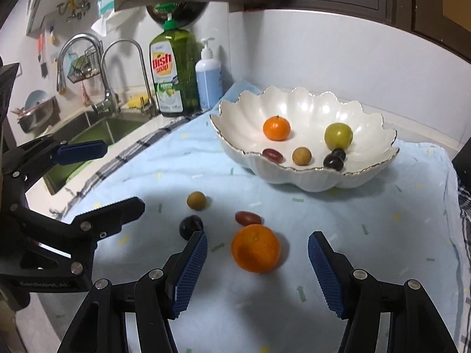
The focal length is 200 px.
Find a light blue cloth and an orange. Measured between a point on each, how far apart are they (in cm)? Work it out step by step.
Light blue cloth: at (246, 325), depth ≈ 13.4 cm
Orange: at (255, 246), depth ≈ 16.1 cm
Gap across the image ≈ 6.5 cm
Depth gap = 16.1 - 13.4 = 2.7 cm
Straight-line distance = √(gap across the image² + depth gap²) = √(6.5² + 2.7²) = 7.0 cm
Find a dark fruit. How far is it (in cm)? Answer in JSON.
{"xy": [192, 224], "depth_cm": 19.2}
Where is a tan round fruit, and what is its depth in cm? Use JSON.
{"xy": [302, 155], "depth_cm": 26.9}
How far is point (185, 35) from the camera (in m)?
0.341
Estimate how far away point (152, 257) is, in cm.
18.0
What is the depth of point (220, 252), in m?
0.188
